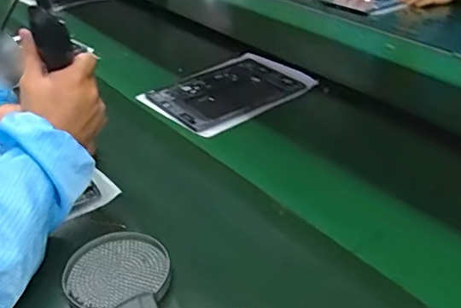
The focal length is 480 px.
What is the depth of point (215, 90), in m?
0.878
